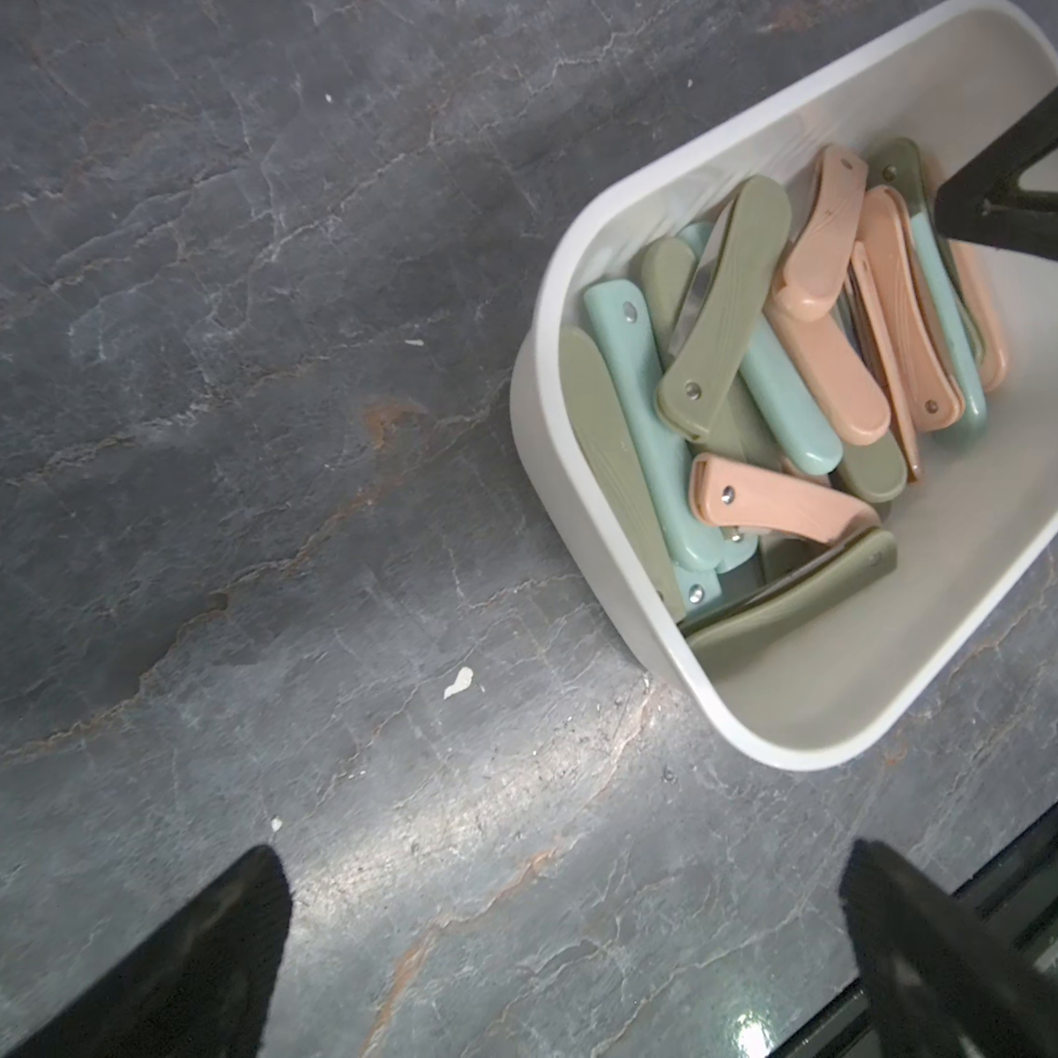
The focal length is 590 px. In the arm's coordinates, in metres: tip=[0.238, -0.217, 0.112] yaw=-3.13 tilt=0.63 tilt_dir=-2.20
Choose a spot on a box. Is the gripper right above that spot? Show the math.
Box: pixel (804, 751)
Spot straight below the gripper: (432, 708)
Offset right in the image ≈ 0.090 m
Offset up in the image ≈ -0.005 m
Image right, in the arm's axes = (cos(yaw), sin(yaw)) = (cos(-3.13), sin(-3.13)) = (-1.000, -0.012)
Image up, in the arm's axes = (-sin(yaw), cos(yaw)) = (0.012, -1.000)
Move = offset right × image right + offset up × image up = 0.090 × (-1.000, -0.012) + (-0.005) × (0.012, -1.000) = (-0.090, 0.004) m
New position = tip + move = (0.238, -0.217) + (-0.090, 0.004) = (0.148, -0.213) m
Distance to move = √((-0.090)² + 0.004²) = 0.090 m
Lined up (within 0.02 m)? 0.090 ≥ 0.02, so no
